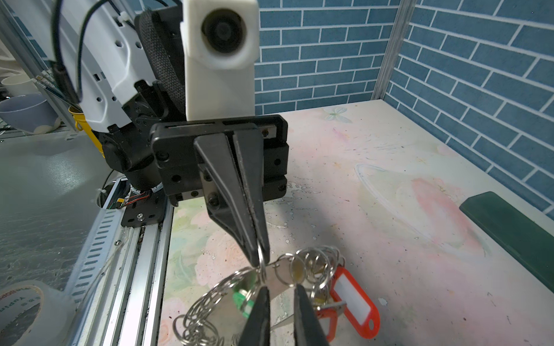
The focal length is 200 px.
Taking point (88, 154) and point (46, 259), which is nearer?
point (46, 259)

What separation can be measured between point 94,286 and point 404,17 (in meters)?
0.983

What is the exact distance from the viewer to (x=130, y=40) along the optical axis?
0.210m

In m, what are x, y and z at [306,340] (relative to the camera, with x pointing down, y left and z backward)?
(0.050, -0.009, -0.062)

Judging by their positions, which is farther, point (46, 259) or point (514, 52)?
point (514, 52)

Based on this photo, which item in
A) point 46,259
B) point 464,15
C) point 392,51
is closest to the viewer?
point 46,259

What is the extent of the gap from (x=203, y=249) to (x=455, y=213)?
483 millimetres

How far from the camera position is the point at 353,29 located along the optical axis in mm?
652

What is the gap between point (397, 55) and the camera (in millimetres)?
714

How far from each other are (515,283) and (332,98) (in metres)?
0.658

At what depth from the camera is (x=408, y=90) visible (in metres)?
0.690

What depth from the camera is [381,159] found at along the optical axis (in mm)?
507

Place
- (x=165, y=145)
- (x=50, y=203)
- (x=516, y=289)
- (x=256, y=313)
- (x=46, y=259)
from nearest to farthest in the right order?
(x=256, y=313) < (x=165, y=145) < (x=516, y=289) < (x=46, y=259) < (x=50, y=203)

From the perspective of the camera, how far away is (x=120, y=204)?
1.318 feet

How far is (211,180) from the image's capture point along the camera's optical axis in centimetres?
12.0

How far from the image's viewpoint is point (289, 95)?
0.725 m

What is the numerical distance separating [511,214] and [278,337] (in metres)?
0.456

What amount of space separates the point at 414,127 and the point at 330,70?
0.323 meters

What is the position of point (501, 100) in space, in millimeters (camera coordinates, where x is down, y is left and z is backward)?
(-157, -513, -456)

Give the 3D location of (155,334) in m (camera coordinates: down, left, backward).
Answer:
(0.199, 0.160, -0.257)

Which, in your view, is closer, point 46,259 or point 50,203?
point 46,259

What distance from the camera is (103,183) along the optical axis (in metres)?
0.446

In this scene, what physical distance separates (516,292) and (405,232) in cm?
15.8
